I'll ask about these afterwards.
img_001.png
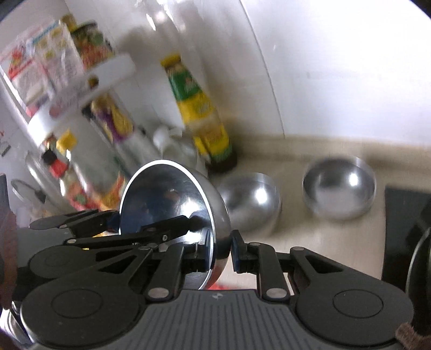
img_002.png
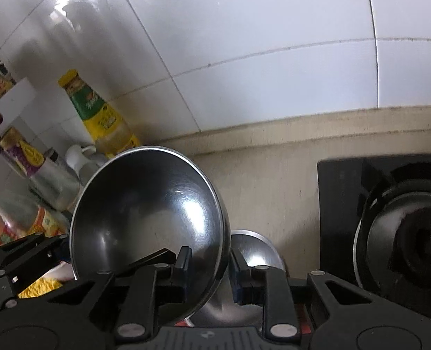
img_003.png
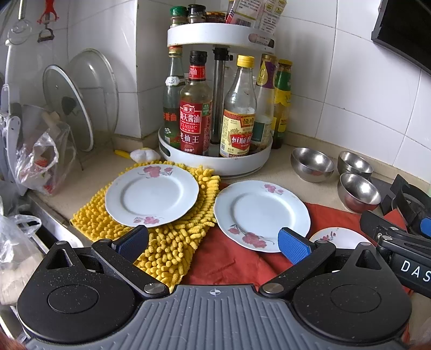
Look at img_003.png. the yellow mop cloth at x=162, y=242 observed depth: 27.9 cm
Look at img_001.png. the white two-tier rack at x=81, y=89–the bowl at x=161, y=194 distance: 20.6 cm
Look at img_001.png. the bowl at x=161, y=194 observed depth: 17.7 cm
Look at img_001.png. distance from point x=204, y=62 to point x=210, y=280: 36.6 cm
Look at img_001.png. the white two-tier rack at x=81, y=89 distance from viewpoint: 21.1 cm
